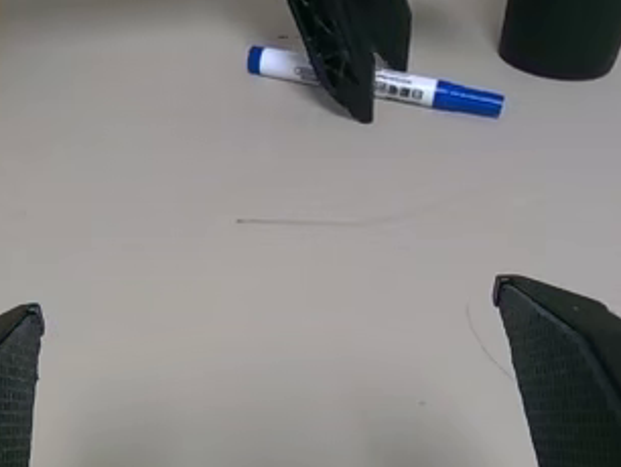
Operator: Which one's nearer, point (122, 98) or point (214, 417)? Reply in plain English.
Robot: Of point (214, 417) and point (122, 98), the one nearer the lens is point (214, 417).
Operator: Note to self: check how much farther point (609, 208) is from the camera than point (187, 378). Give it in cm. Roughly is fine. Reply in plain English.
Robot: Subtracting the depth of point (187, 378) from that of point (609, 208) gives 10 cm.
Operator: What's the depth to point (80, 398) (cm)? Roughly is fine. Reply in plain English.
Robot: The camera sees point (80, 398) at a depth of 21 cm.
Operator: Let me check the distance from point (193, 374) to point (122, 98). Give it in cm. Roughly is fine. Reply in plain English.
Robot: The actual distance between point (193, 374) and point (122, 98) is close to 17 cm.
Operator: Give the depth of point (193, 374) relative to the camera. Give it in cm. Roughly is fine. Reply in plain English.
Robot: From where the picture was taken, point (193, 374) is about 23 cm away.
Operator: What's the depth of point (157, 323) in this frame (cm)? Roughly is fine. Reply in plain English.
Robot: From where the picture was taken, point (157, 323) is about 24 cm away.
